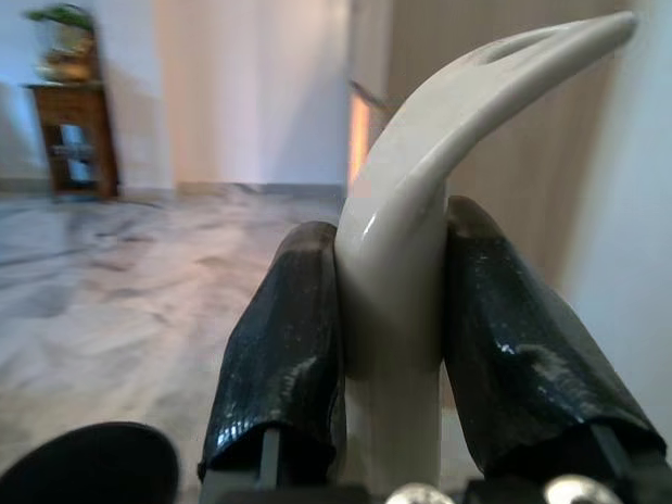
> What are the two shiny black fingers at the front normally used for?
They are used for gripping and holding objects.
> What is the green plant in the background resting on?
The plant, in its container, is on top of a small brown wooden stand.
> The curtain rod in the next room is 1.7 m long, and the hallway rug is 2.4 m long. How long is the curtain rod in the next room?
The curtain rod is 1.7 m long.
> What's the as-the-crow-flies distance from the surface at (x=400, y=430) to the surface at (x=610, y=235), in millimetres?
They're about 1053 mm apart.
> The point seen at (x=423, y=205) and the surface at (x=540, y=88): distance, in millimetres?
It comes to 23 mm.
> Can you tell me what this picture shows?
A gripper with two black fingers holds a curved, off-white, handle-like object upright in a room with a marble-patterned floor and a small wooden stand in the background.
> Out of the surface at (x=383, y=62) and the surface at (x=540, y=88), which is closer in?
Should be the surface at (x=540, y=88).
